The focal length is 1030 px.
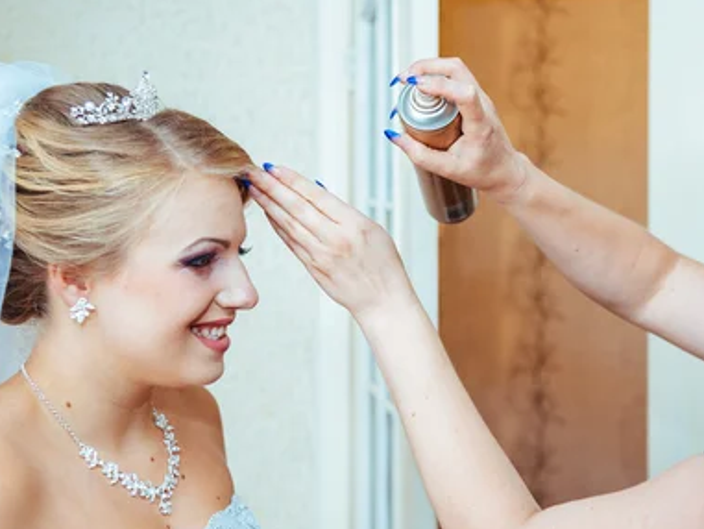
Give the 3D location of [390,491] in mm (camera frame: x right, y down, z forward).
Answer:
(87, 505, 2284)

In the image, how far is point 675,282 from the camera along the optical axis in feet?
4.85

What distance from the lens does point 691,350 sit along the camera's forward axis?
147 centimetres

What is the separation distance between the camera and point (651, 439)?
2.18 m

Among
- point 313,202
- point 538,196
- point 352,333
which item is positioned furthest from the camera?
point 352,333

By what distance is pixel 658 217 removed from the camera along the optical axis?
217cm

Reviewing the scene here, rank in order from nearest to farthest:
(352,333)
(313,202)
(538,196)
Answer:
(313,202) < (538,196) < (352,333)

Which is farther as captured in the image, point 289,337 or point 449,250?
point 449,250

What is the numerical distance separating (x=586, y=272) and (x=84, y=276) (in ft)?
2.31

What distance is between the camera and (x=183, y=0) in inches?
106

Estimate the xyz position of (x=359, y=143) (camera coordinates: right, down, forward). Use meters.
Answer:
(0.02, -0.29, 2.48)

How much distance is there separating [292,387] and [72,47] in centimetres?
110

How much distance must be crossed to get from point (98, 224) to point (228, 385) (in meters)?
1.50

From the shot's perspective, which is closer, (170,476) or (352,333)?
(170,476)

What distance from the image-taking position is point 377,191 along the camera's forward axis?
2316 mm

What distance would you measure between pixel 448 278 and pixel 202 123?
2517mm

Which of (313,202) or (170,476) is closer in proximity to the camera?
(313,202)

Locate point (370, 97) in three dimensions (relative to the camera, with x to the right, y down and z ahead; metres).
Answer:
(0.04, -0.38, 2.36)

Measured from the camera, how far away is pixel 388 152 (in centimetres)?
217

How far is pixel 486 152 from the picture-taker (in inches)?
51.5

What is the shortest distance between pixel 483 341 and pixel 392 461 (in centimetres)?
163

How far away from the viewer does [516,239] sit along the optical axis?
382cm

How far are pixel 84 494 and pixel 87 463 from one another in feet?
0.17
